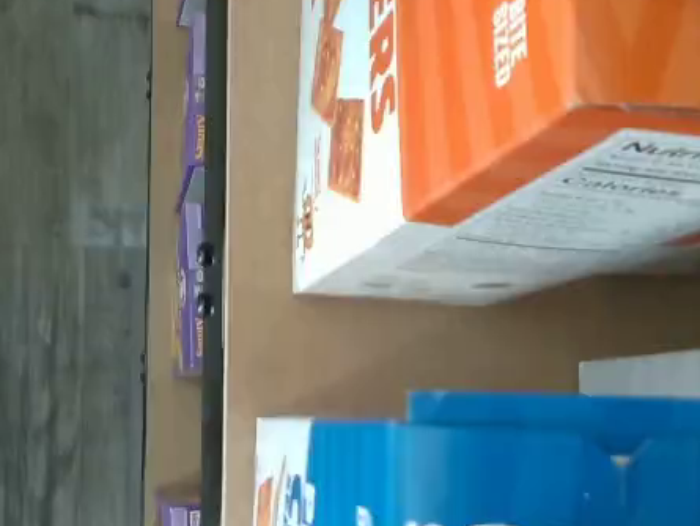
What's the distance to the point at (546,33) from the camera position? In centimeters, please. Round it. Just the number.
14
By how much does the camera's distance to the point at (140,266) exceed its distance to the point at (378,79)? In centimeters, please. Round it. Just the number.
81
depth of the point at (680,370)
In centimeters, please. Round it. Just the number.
29
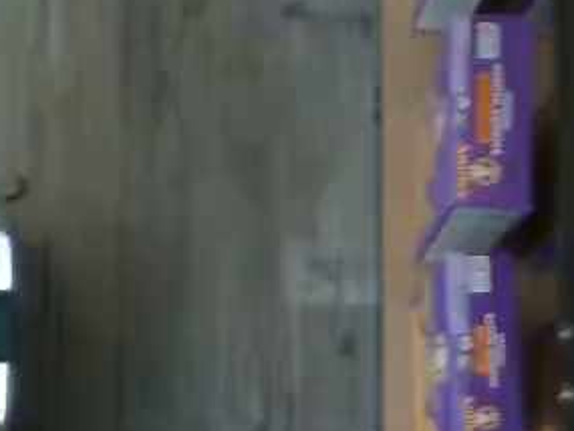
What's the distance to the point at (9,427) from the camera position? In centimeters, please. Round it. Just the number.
76
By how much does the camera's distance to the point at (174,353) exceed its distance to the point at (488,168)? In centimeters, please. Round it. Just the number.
23
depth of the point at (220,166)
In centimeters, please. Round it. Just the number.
110
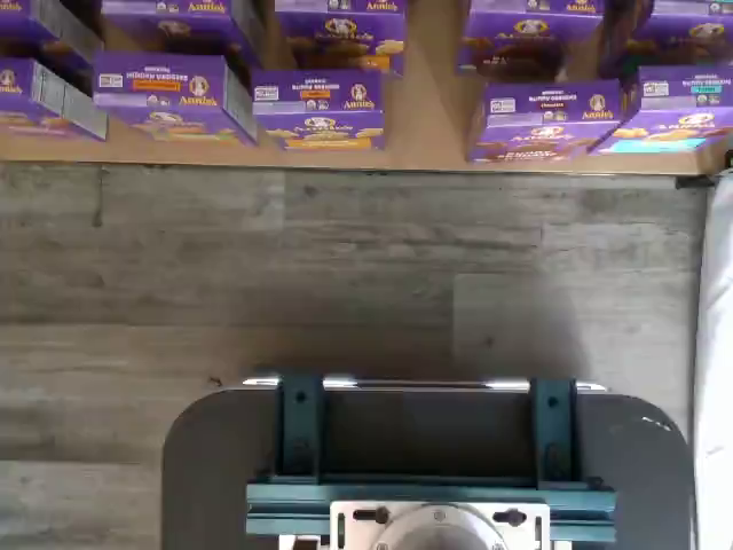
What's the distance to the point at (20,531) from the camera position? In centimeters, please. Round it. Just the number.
102
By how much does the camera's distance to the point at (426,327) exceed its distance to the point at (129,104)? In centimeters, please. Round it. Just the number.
26
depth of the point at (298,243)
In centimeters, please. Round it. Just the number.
100
